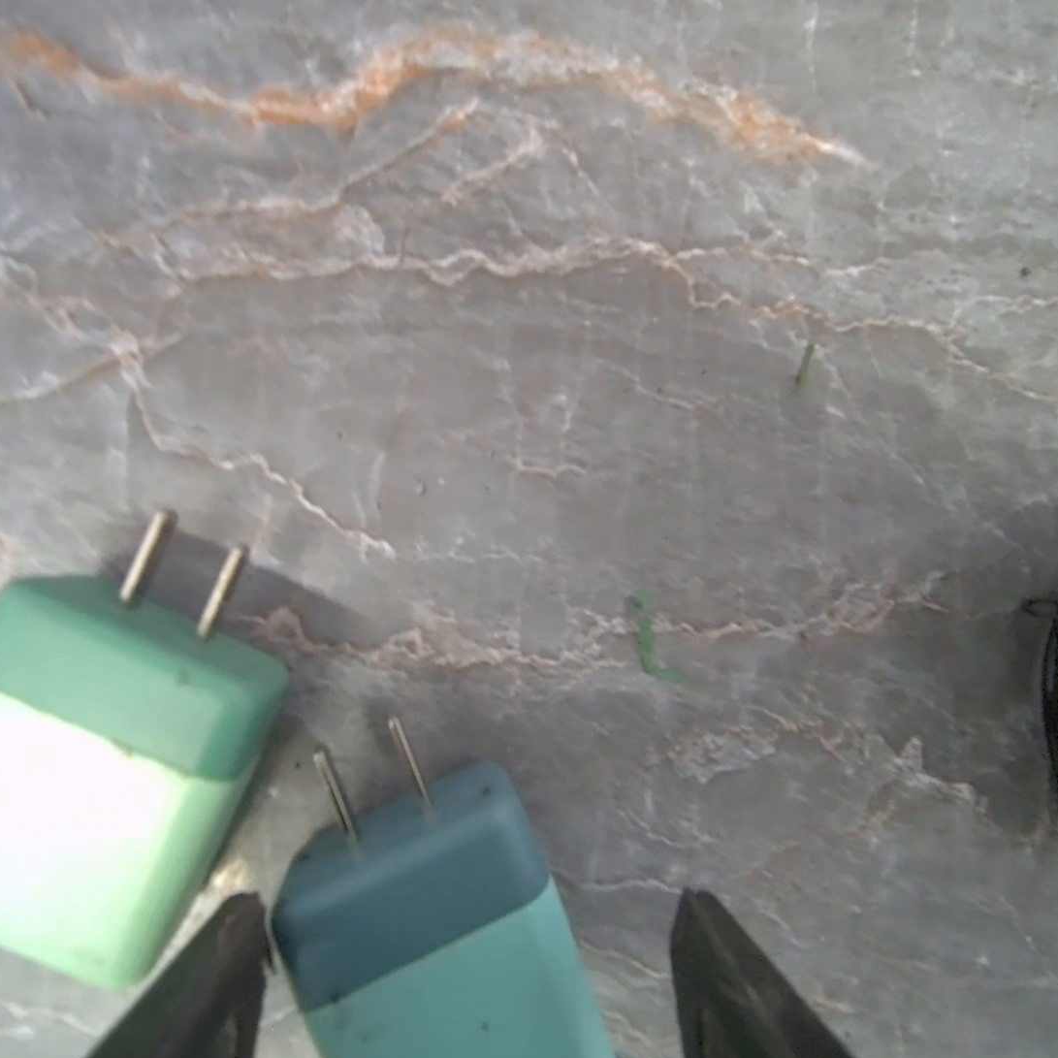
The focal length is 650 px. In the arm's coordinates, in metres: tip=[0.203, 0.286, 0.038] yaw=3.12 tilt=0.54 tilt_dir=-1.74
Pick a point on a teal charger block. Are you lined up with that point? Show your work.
Teal charger block: at (437, 967)
Going straight down, the gripper lands at: (467, 938)
Gap right in the image: about -0.004 m
Gap up in the image: about -0.003 m
Image right, in the arm's axes = (cos(yaw), sin(yaw)) = (cos(3.12), sin(3.12)) = (-1.000, 0.022)
Image up, in the arm's axes = (-sin(yaw), cos(yaw)) = (-0.022, -1.000)
Move = gap right * image right + gap up * image up = -0.004 * (-1.000, 0.022) + (-0.003) * (-0.022, -1.000) = (0.004, 0.003) m
New position = tip + move = (0.203, 0.286) + (0.004, 0.003) = (0.207, 0.289) m
Length of the move = sqrt(0.004^2 + 0.003^2) = 0.005 m
Lined up (within 0.02 m)? 0.005 < 0.02, so yes
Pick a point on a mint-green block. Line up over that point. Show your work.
Mint-green block: at (74, 778)
Going straight down, the gripper lands at: (467, 938)
Gap right in the image: about -0.055 m
Gap up in the image: about 0.022 m
Image right, in the arm's axes = (cos(yaw), sin(yaw)) = (cos(3.12), sin(3.12)) = (-1.000, 0.022)
Image up, in the arm's axes = (-sin(yaw), cos(yaw)) = (-0.022, -1.000)
Move = gap right * image right + gap up * image up = -0.055 * (-1.000, 0.022) + 0.022 * (-0.022, -1.000) = (0.055, -0.023) m
New position = tip + move = (0.203, 0.286) + (0.055, -0.023) = (0.258, 0.263) m
Length of the move = sqrt(0.055^2 + (-0.023)^2) = 0.060 m
Lined up to begin with (within 0.02 m)? 0.060 >= 0.02, so no
